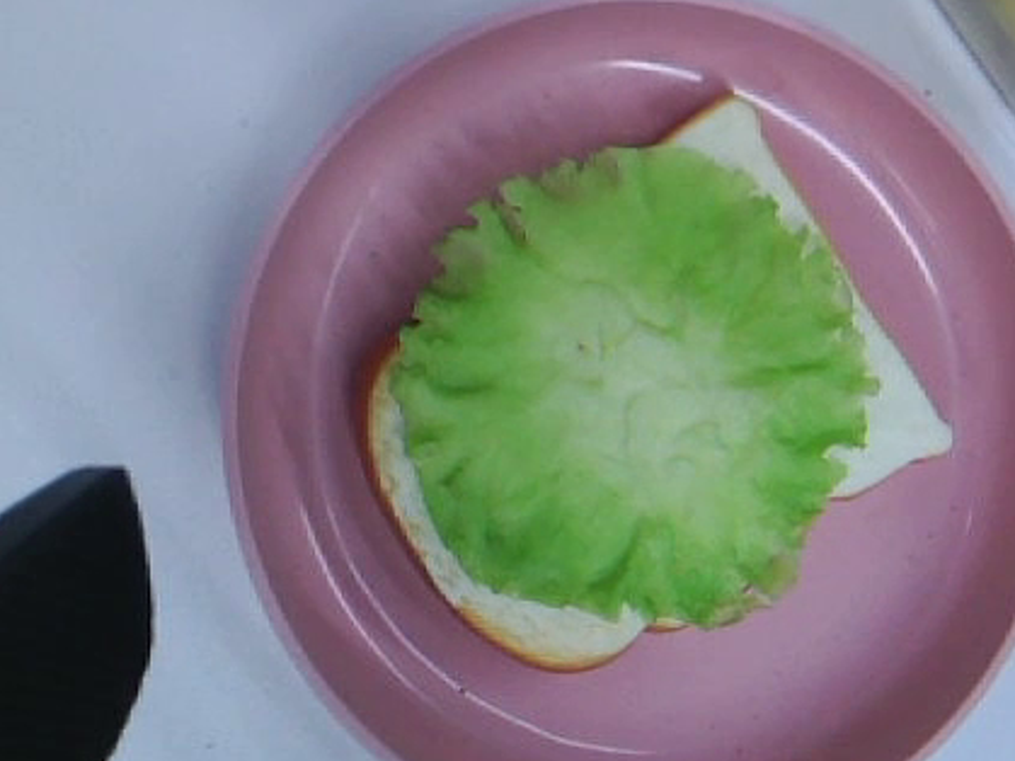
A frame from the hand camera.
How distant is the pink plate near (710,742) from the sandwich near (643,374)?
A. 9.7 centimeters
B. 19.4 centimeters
A. 9.7 centimeters
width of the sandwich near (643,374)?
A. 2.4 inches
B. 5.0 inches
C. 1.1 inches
B. 5.0 inches
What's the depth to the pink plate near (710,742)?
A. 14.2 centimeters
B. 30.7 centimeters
B. 30.7 centimeters
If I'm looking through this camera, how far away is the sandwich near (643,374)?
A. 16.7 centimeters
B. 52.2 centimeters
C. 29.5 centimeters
C. 29.5 centimeters
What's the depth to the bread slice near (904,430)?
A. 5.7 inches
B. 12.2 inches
B. 12.2 inches
